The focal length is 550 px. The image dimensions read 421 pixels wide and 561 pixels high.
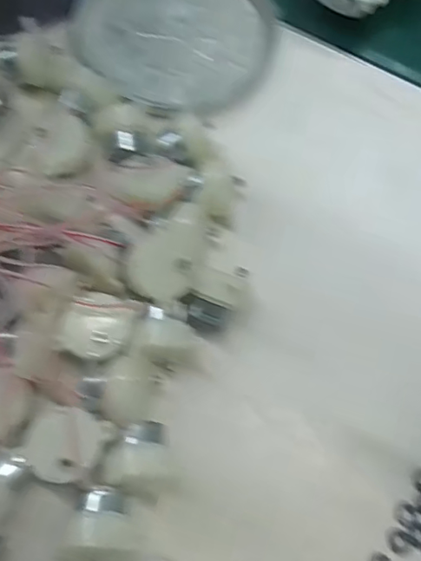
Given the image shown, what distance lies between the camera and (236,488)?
27.4cm

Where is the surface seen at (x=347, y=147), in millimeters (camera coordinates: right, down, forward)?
(88, -85, 348)

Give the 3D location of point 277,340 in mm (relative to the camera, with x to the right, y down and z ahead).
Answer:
(37, 33, 310)

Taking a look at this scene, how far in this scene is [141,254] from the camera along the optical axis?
275 millimetres

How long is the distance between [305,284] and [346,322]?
33 mm

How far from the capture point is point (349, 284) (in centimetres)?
33.1

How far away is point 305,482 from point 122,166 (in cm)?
19.2

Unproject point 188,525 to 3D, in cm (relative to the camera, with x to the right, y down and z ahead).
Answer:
(-1.0, 11.4, 26.5)

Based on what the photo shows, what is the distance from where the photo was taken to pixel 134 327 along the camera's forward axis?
27.3 cm

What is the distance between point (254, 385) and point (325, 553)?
3.32 inches

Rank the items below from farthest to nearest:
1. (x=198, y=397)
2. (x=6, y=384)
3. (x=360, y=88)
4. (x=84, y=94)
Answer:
(x=360, y=88), (x=84, y=94), (x=198, y=397), (x=6, y=384)

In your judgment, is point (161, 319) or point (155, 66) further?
point (155, 66)

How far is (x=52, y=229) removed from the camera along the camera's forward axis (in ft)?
0.878

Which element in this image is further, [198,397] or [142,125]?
[142,125]

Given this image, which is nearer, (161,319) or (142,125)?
(161,319)

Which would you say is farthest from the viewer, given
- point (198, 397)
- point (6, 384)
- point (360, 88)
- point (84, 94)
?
point (360, 88)

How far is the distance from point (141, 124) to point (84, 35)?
0.285 feet

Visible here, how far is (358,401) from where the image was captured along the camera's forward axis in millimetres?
301

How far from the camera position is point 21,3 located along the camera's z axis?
360mm

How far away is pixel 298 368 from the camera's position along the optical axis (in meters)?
0.307

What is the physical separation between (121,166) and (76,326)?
95 millimetres

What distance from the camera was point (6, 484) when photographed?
24.6cm

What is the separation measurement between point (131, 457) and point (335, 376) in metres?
0.121
